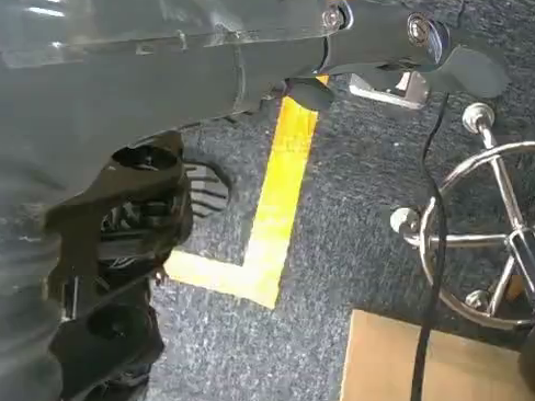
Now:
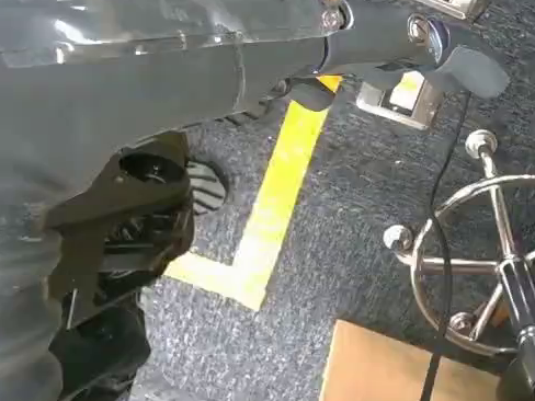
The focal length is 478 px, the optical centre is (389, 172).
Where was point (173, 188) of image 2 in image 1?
[166, 174]
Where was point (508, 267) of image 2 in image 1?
[517, 238]
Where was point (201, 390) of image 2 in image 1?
[225, 394]
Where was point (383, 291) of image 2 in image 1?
[395, 277]
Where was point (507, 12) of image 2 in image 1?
out of view
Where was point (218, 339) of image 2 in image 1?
[237, 340]
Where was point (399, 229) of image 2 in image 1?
[405, 212]
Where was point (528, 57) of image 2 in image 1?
[517, 25]
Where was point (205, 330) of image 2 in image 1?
[223, 333]
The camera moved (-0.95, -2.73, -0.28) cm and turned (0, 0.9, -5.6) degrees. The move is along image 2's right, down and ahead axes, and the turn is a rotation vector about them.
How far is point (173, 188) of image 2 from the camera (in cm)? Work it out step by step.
Same point in image 1: (166, 174)
Lens distortion: small
With the camera's turn undone = (166, 174) rotated by (0, -0.9, 5.6) degrees = (158, 152)
Parallax in y = 152 − 188 = -36 px
Pixels from centre = 152 − 172 = -20 px
Depth = (focal length × move down − pixels from centre × move ahead) ÷ parallax = (478 × (-2.73) − (-20) × (-0.28)) ÷ (-36) = (-1304.94 − 5.6) ÷ (-36) = -1310.54 ÷ (-36) = 36.4 cm
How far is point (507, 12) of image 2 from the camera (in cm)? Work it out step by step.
Same point in image 1: out of view, so can't triangulate
Estimated depth ≈ 68.0 cm
